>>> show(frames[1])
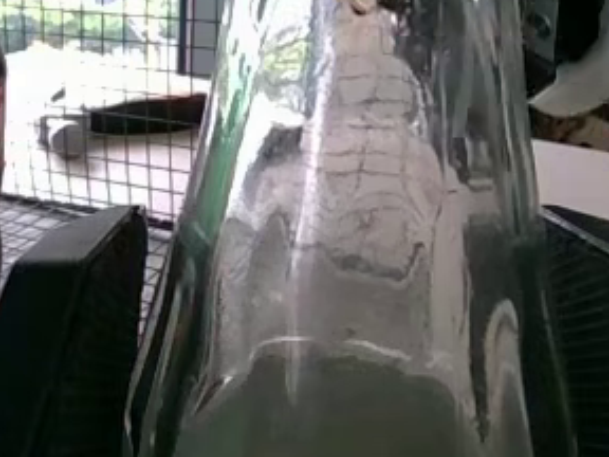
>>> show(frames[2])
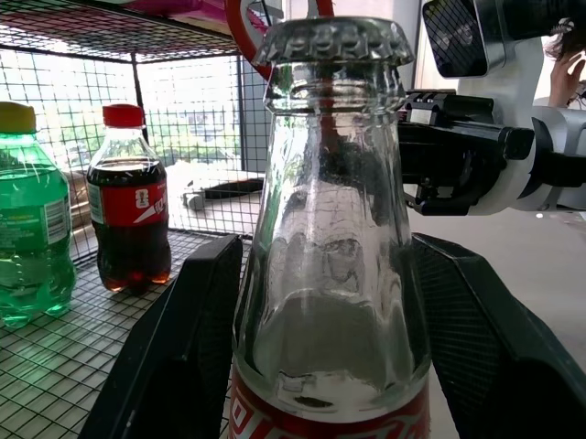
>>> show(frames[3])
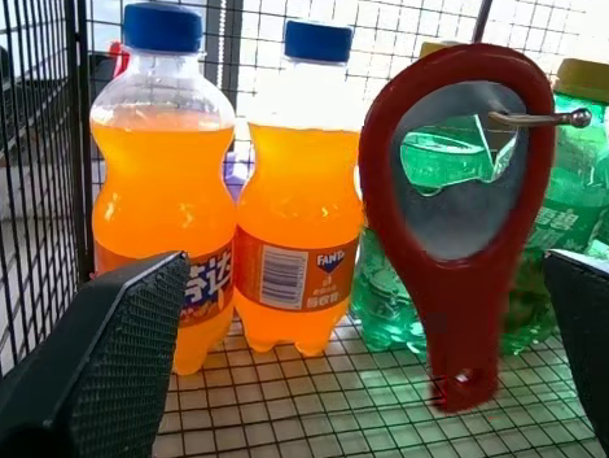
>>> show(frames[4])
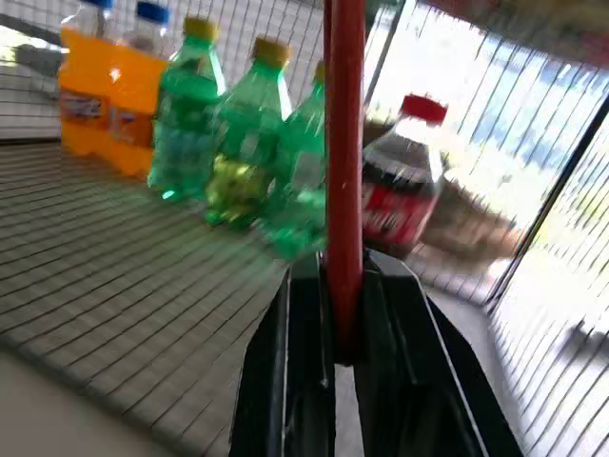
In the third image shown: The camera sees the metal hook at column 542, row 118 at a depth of 13.1 centimetres.
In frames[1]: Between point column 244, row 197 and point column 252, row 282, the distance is 0.9 centimetres.
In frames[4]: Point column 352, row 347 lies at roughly 7.5 centimetres from the camera.
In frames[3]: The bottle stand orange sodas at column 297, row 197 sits 24.0 centimetres from the camera.
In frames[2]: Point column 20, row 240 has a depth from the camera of 24.7 centimetres.
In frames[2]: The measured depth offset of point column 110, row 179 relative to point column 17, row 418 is 8.6 centimetres.
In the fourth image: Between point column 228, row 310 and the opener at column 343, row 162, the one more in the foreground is the opener at column 343, row 162.
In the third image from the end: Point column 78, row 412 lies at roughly 19.9 centimetres from the camera.
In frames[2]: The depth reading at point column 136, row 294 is 32.1 centimetres.
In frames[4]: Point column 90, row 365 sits 16.4 centimetres from the camera.
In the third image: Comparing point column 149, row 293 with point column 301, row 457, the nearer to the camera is point column 149, row 293.
